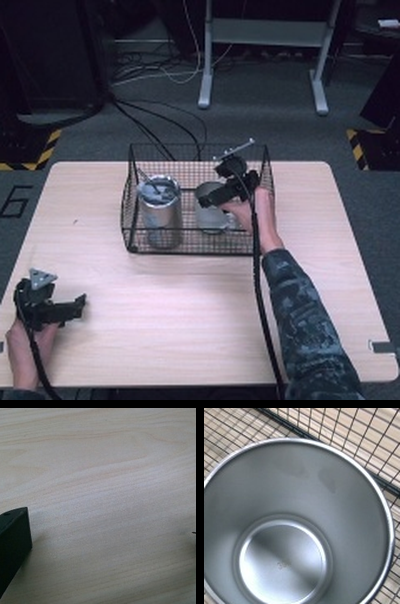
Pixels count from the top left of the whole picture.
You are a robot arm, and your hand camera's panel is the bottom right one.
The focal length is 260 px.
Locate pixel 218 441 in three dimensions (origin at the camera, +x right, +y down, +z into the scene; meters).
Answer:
(-0.085, -0.066, 0.253)

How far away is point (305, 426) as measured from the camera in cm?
26.7

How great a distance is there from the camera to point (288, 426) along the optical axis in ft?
0.853

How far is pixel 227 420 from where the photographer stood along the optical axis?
263 mm

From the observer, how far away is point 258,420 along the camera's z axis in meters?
0.265

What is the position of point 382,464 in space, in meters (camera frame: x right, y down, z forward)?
(0.074, -0.039, 0.256)

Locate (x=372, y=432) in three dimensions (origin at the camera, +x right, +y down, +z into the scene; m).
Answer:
(0.069, -0.074, 0.272)

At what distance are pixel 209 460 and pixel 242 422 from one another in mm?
55

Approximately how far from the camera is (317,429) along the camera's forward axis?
0.872ft

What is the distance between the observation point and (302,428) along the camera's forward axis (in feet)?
0.852

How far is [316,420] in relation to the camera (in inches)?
10.66

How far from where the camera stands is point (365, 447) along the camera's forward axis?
0.862 ft

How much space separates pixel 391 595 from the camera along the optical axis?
0.212m

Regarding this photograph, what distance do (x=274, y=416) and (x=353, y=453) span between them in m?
0.088
